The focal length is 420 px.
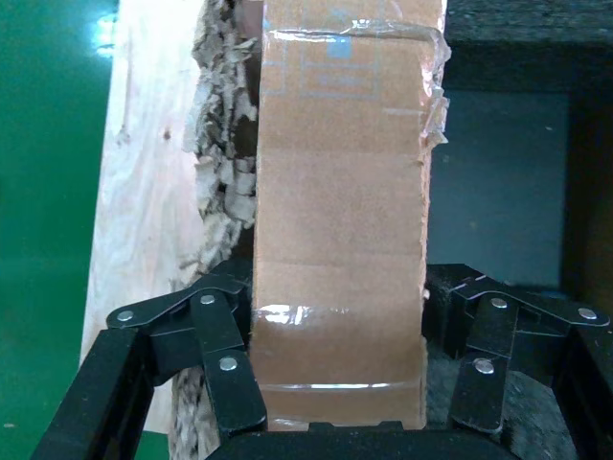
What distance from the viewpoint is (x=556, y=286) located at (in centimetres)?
34.5

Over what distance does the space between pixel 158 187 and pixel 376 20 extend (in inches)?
10.74

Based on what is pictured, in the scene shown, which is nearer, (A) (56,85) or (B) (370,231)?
(B) (370,231)

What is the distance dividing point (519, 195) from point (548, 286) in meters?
0.080

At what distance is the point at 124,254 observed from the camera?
368mm

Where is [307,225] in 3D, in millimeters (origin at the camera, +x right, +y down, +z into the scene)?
(0, -1, 132)

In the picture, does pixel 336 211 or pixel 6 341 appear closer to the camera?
pixel 336 211

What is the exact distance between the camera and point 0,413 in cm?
40.1

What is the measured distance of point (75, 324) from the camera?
0.383 meters

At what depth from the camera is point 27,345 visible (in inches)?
15.41

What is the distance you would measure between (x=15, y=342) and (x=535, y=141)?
0.502m

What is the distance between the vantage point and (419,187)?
5.23 inches

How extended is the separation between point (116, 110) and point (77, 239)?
4.78 inches

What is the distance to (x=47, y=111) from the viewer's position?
372mm

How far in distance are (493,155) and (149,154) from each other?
28.9cm

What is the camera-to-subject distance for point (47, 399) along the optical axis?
0.394 meters

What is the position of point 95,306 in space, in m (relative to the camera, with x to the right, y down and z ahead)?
(-0.192, 0.069, 0.376)

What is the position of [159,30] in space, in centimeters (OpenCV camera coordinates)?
(-12.4, -16.8, 35.1)

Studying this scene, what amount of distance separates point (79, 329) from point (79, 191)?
12.8cm

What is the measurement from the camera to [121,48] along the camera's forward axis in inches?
14.07

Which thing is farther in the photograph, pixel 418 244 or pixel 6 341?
pixel 6 341
